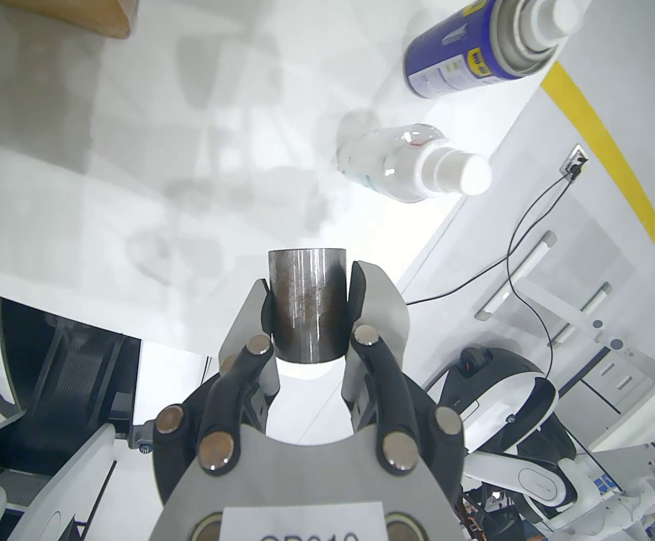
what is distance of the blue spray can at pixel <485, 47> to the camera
0.11 m.
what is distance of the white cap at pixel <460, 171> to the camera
0.10 m.
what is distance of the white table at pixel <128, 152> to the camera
0.18 m.
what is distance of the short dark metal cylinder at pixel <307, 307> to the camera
0.10 m.
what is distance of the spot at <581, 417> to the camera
1.65 m.
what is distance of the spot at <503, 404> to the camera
1.11 m.
